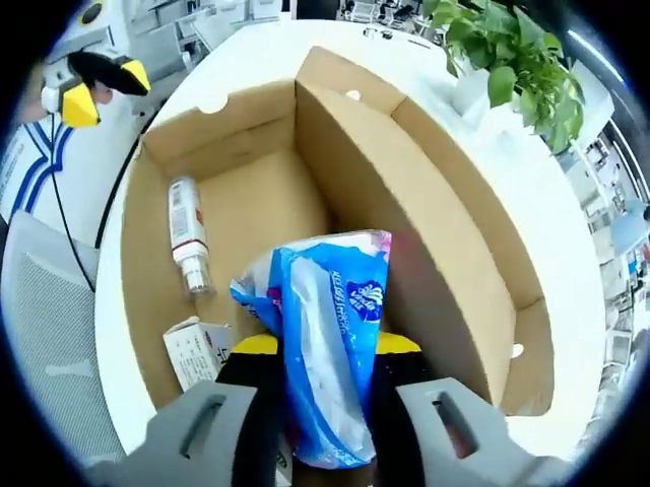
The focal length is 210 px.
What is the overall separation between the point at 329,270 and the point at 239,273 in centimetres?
11.4

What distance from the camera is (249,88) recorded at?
138mm

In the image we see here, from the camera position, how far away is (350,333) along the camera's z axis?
0.237 ft

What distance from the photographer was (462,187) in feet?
0.637

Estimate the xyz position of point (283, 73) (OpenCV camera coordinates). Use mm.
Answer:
(-83, -330, 325)

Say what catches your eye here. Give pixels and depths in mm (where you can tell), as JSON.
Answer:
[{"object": "small white bottle", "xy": [185, 244], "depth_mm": 148}, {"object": "small white carton", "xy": [198, 350], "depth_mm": 87}, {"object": "grey mesh chair", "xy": [46, 355]}]

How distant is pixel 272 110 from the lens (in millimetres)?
163

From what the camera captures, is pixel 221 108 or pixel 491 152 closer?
pixel 221 108

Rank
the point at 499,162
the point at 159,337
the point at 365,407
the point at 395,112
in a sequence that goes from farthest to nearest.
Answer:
the point at 499,162 > the point at 395,112 > the point at 159,337 > the point at 365,407

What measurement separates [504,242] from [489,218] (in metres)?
0.031

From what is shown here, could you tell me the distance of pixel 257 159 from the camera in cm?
21.5

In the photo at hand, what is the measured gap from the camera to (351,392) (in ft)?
0.210

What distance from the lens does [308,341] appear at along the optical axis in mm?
71

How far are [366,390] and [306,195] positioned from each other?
0.568 ft

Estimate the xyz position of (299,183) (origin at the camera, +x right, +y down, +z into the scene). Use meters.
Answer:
(-0.027, -0.057, 0.208)

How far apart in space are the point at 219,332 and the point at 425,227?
14.3 centimetres

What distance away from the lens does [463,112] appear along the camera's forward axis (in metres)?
0.304

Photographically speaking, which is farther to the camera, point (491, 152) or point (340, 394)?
point (491, 152)
